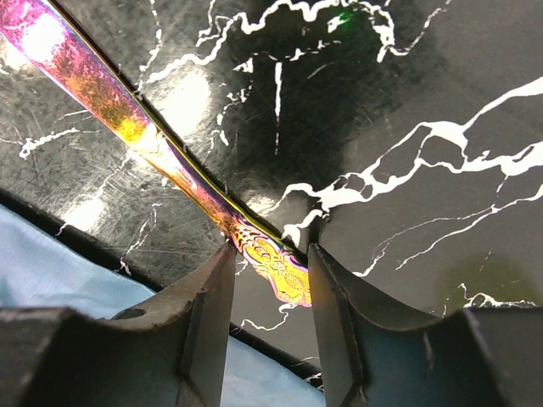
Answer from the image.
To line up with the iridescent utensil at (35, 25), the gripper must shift left.
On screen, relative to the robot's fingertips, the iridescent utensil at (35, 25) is higher.
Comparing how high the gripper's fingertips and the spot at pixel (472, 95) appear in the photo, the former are lower.
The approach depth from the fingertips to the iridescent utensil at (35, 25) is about 24 mm.
